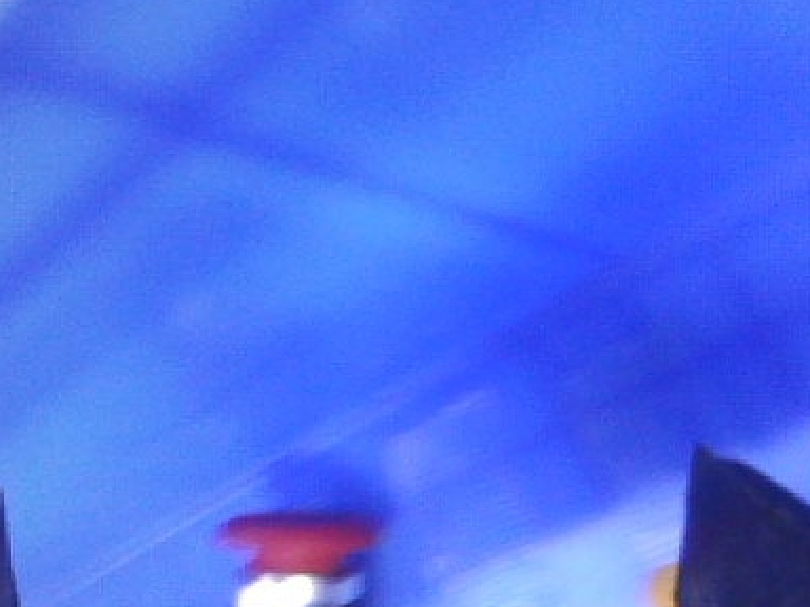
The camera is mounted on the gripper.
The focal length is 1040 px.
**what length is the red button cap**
0.04 m

